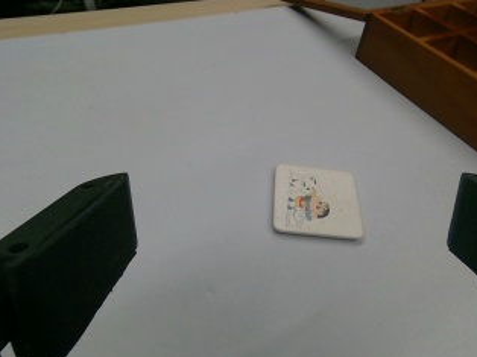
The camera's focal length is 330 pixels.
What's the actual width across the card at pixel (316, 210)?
2.2 inches
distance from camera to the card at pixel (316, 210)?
8.4 inches
